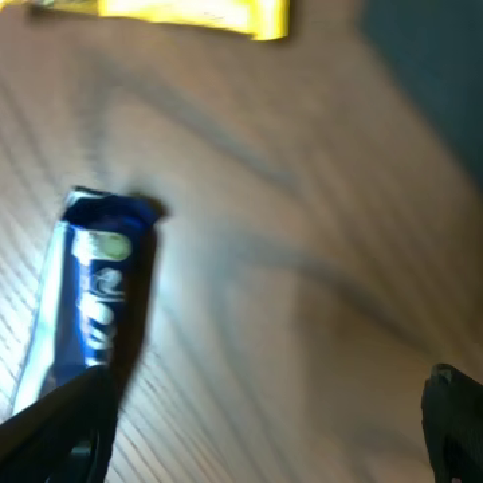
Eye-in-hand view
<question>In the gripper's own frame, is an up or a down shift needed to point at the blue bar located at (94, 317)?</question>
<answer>Down</answer>
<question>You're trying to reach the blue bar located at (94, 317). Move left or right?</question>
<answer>Left</answer>
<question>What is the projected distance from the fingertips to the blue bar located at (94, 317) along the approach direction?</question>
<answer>7.0 cm</answer>
